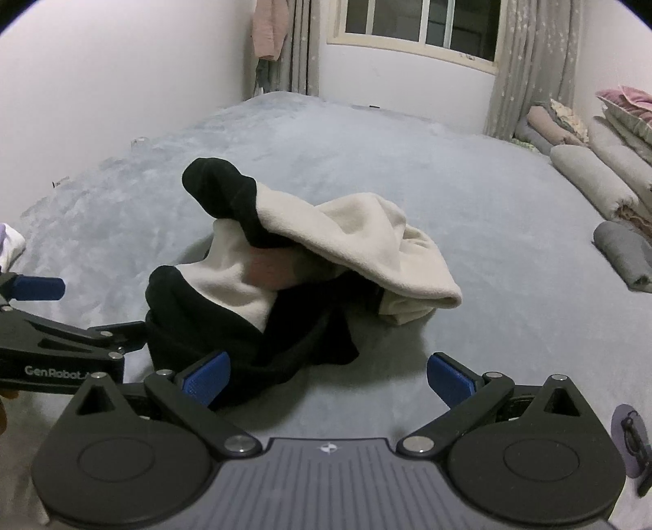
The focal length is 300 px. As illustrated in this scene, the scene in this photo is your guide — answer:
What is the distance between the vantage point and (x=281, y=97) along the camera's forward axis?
1.25m

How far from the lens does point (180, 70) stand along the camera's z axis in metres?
1.36

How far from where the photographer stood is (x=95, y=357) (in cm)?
10.5

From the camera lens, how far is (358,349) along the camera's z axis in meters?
0.24

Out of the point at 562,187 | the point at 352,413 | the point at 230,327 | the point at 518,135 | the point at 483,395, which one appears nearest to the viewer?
the point at 483,395

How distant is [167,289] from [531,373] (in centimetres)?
30.3

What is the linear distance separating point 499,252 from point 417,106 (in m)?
2.30

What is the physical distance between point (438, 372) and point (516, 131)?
2.56m

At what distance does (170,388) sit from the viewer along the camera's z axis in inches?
3.05

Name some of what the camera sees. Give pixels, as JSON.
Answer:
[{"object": "curtained window", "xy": [424, 29]}]

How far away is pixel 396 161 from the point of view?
63.2cm

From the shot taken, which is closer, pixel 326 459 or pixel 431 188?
pixel 326 459

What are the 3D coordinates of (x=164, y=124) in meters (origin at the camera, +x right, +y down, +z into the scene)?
(-0.959, -0.942, 1.411)

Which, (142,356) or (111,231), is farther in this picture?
(111,231)

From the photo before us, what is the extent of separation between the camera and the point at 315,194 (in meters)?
0.46

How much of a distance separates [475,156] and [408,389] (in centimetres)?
84.4

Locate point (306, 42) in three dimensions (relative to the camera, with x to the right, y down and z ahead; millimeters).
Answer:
(-174, -1929, 1844)

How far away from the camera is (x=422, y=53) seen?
1.85m
